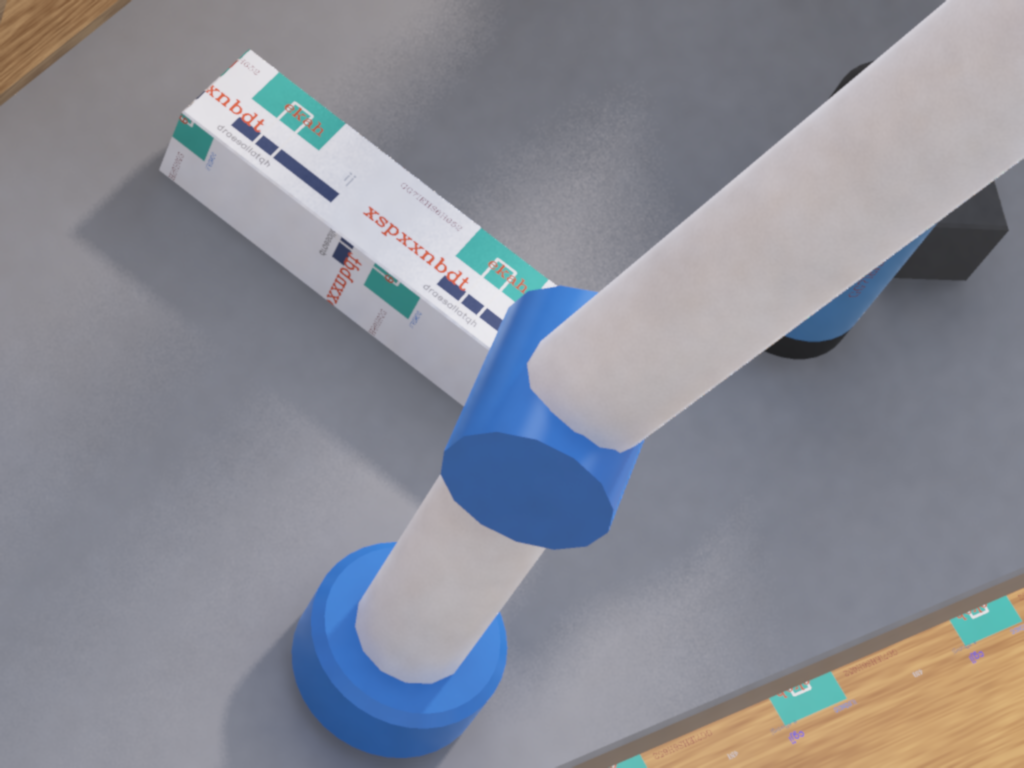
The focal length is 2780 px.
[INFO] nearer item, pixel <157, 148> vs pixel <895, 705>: pixel <157, 148>
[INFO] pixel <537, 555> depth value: 918 mm
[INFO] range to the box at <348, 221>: 1074 mm
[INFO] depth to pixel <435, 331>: 1077 mm
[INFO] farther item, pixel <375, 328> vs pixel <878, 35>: pixel <878, 35>
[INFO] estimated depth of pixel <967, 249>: 1192 mm
